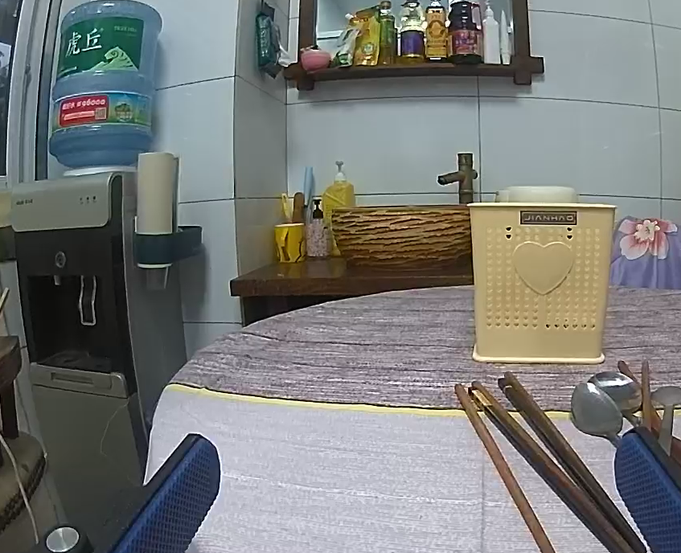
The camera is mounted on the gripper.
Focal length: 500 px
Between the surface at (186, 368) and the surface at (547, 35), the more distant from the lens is the surface at (547, 35).
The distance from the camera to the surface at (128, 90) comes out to 98 centimeters.
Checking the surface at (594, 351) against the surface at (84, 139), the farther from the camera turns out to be the surface at (84, 139).
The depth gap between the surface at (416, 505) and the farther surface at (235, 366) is 25 centimeters.
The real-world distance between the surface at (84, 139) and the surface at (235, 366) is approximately 77 centimeters.
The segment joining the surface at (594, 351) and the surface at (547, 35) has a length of 127 centimeters.
